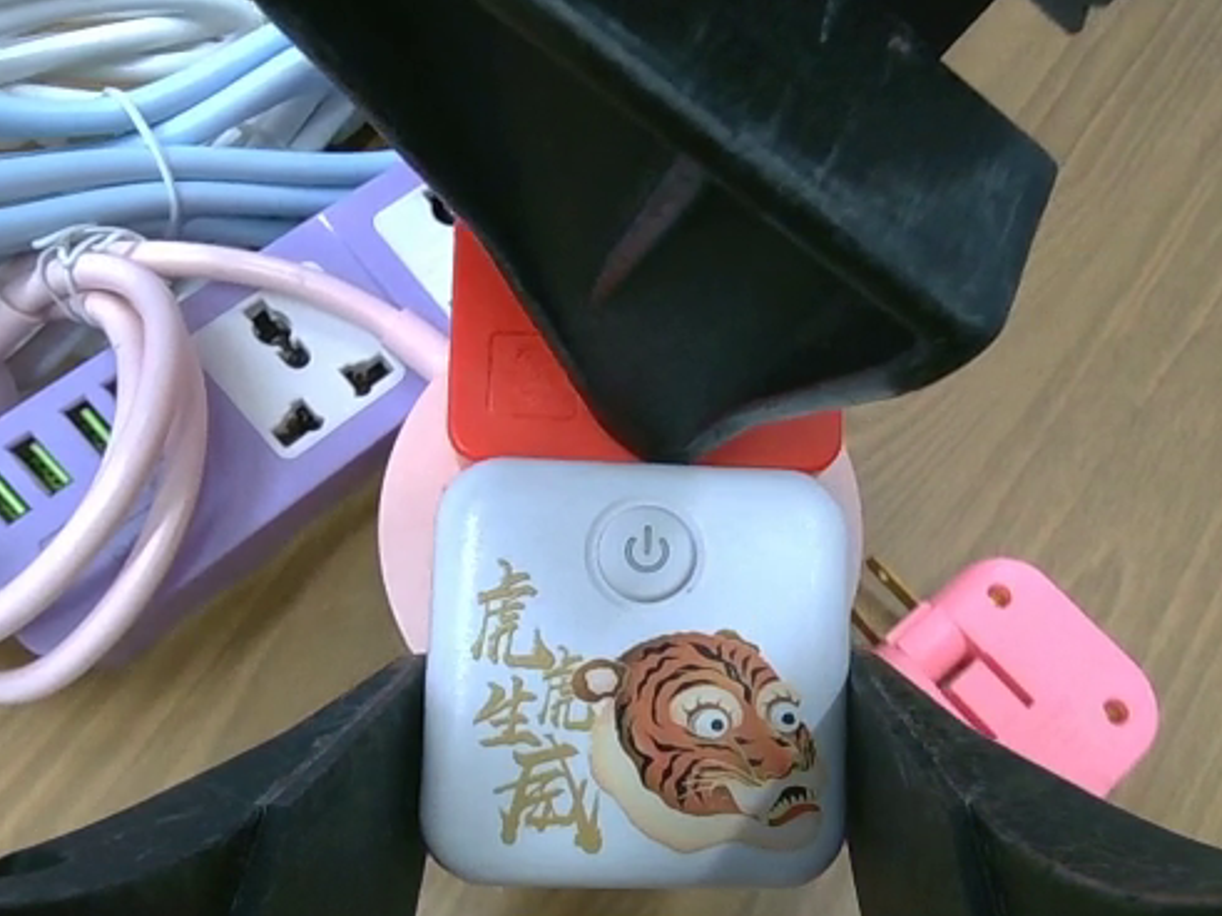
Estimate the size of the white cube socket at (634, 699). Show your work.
Actual size ≈ 5.4 cm
Opposite edges: (629, 886), (642, 466)
Size in the image = √((642 − 629)² + (886 − 466)²) = 420 px
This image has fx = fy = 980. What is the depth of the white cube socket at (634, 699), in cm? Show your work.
Depth = focal length × actual size / size in the image = 980 × 5.4 / 420 = 12.6 cm
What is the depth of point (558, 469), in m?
0.131
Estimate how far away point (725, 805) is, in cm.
12.2
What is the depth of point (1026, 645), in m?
0.220
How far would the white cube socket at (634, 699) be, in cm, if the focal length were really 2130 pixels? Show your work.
Depth = focal length × actual size / size in the image = 2130 × 5.4 / 420 = 27.4 cm
